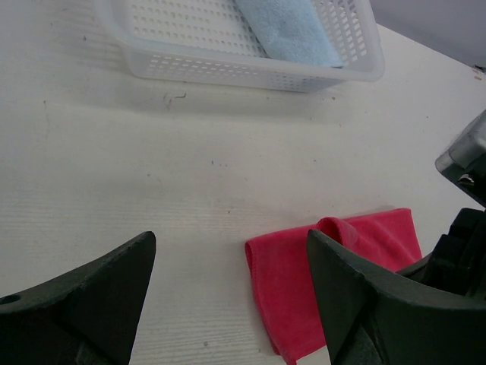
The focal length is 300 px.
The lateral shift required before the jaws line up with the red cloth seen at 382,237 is 207 mm right.
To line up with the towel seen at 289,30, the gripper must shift right.
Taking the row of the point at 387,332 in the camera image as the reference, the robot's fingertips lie above it.
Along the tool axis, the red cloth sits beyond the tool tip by 150 mm.
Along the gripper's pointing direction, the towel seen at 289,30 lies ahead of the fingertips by 325 mm.
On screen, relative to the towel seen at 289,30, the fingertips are lower.
